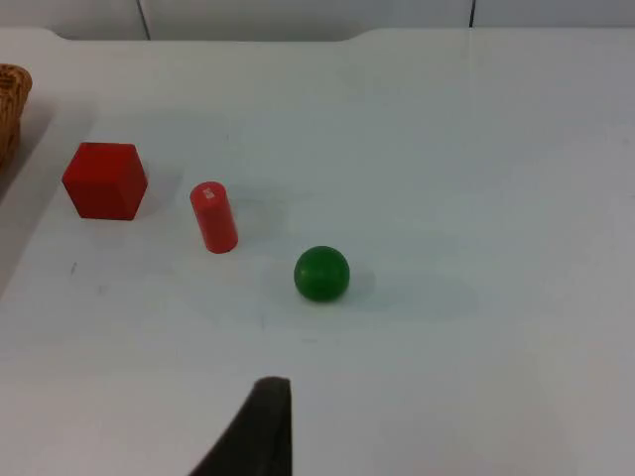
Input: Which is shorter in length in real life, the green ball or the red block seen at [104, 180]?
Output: the green ball
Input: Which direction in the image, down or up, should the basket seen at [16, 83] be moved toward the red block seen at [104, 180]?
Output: down
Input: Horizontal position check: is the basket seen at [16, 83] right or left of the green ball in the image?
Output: left
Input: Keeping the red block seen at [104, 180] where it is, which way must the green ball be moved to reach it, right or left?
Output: left
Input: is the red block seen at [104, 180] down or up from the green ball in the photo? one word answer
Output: up
